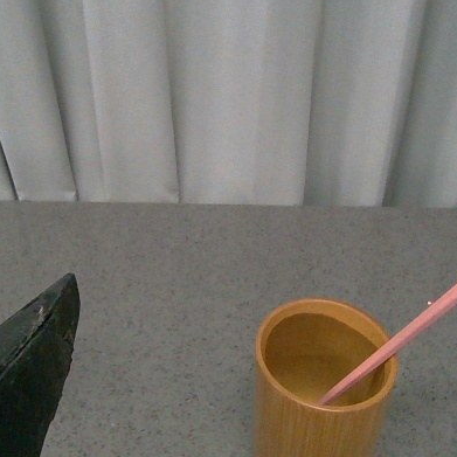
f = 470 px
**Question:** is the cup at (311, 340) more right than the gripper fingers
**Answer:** yes

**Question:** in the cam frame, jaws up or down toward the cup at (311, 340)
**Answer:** down

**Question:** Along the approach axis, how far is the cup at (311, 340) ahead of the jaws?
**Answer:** about 0.147 m

